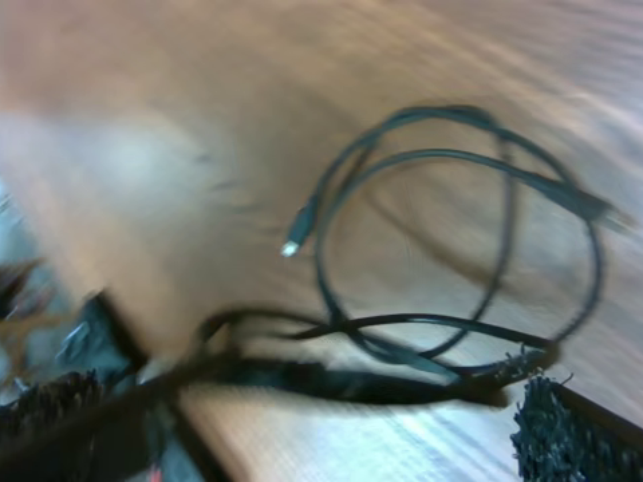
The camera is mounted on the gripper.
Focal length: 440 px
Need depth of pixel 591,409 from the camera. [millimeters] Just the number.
77
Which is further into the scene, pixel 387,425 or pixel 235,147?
pixel 235,147
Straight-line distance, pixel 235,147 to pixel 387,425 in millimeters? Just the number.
227
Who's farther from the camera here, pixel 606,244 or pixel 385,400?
pixel 385,400
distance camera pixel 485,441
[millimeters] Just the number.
242
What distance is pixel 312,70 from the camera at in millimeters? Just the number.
291
